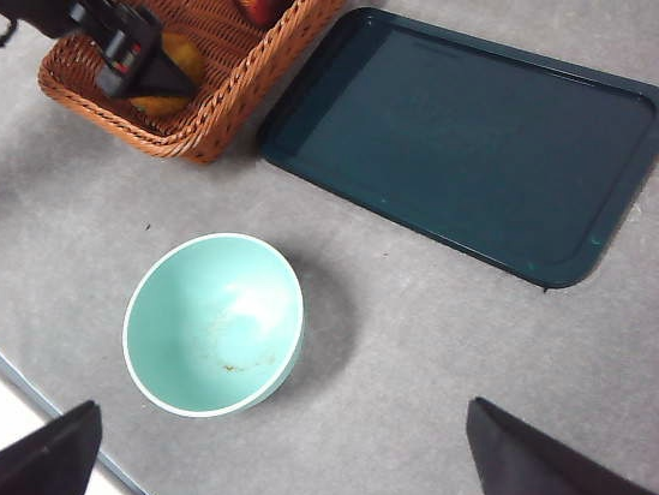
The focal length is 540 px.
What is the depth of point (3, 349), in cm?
44.1
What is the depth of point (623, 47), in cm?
39.1
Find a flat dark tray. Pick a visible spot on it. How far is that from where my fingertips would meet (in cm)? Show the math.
Where the fingertips would meet: pixel (288, 416), depth ≈ 12.3 cm
Flat dark tray: pixel (467, 137), depth ≈ 39.5 cm
Ahead = object depth - fingertip depth = 39.5 - 12.3 = 27.2 cm
Right of the fingertips ≈ 13.2 cm
Down from the fingertips ≈ -13.8 cm
Distance = √(ahead² + right² + down²) = √(27.2² + 13.2² + (-13.8)²) = 33.2 cm
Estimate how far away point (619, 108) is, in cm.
37.0
